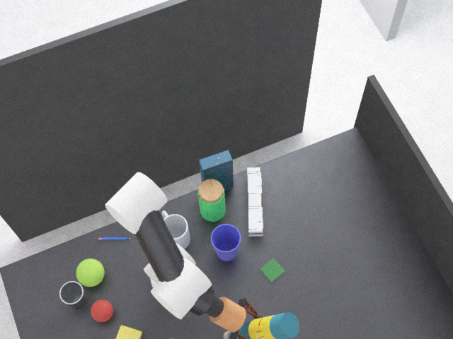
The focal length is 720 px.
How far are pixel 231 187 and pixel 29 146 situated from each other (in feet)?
2.093

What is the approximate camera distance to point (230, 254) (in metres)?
2.019

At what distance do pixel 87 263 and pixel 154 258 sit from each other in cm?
45.6

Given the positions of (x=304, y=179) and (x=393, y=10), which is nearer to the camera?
(x=304, y=179)

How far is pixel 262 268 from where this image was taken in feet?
6.805

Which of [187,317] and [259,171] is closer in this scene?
[187,317]

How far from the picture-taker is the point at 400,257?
2083mm

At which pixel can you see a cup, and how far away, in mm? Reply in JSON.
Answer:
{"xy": [226, 241], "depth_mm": 2103}

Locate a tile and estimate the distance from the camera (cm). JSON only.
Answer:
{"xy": [272, 270], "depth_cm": 207.2}

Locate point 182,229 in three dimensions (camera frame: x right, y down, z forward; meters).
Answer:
(-0.128, 0.178, 2.131)

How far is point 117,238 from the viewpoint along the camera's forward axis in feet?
6.958

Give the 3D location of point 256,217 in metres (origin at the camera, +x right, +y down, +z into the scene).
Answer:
(0.088, 0.141, 2.104)

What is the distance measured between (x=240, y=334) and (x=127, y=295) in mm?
413

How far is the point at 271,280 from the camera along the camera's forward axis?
2.058 metres

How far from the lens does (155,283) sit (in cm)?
203.1

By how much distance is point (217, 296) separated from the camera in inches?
80.59

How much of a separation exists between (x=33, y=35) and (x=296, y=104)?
1261 millimetres

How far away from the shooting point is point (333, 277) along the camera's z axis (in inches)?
81.18
